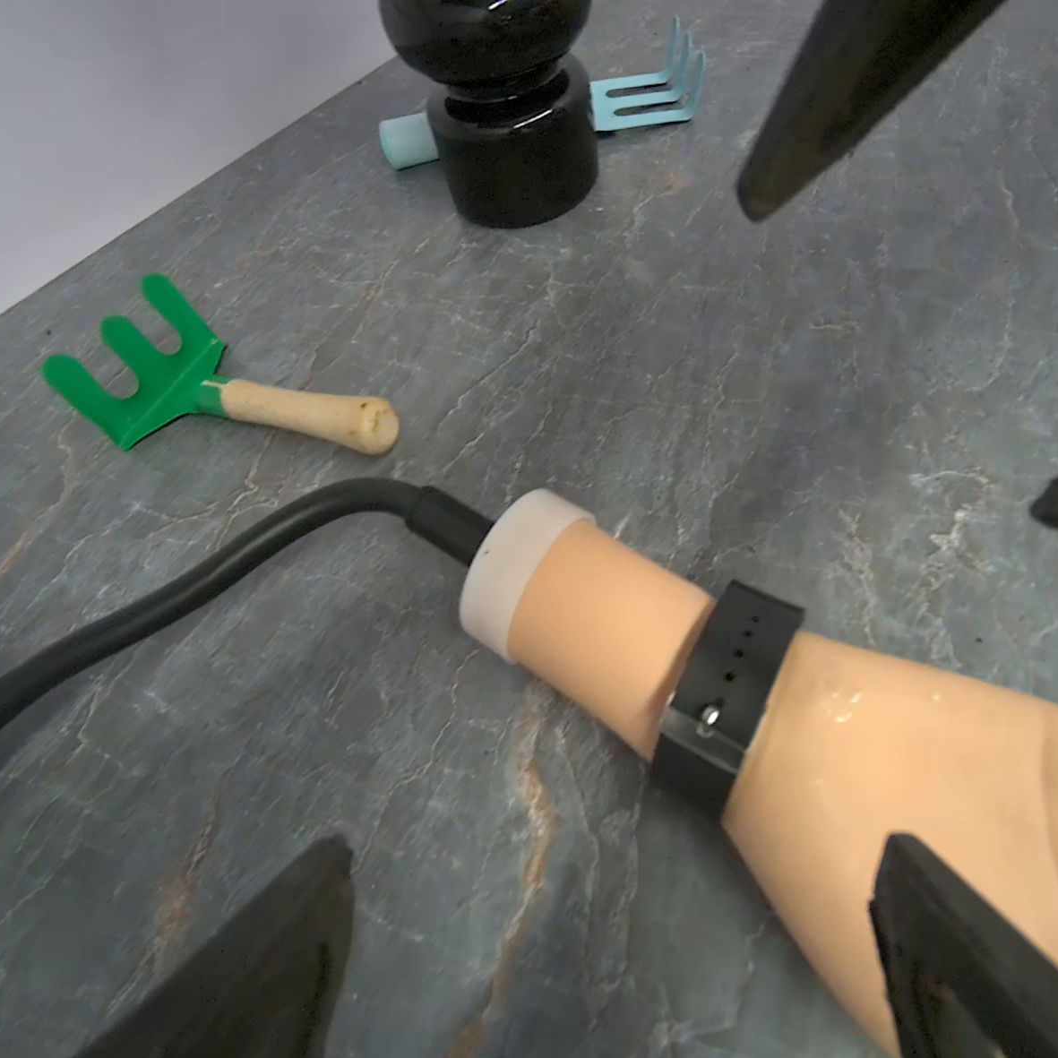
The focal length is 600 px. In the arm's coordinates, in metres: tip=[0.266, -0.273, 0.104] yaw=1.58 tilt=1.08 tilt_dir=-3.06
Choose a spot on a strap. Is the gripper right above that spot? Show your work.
Strap: at (716, 707)
Spot straight below the gripper: (644, 916)
Offset right in the image ≈ 0.022 m
Offset up in the image ≈ 0.035 m
Image right, in the arm's axes = (cos(yaw), sin(yaw)) = (cos(1.58), sin(1.58)) = (-0.009, 1.000)
Image up, in the arm's axes = (-sin(yaw), cos(yaw)) = (-1.000, -0.009)
Move = offset right * image right + offset up * image up = 0.022 * (-0.009, 1.000) + 0.035 * (-1.000, -0.009) = (-0.035, 0.022) m
Target = tip + move = (0.266, -0.273) + (-0.035, 0.022) = (0.231, -0.251) m
Distance to move = sqrt((-0.035)^2 + 0.022^2) = 0.041 m
Lined up (within 0.02 m)? 0.041 >= 0.02, so no
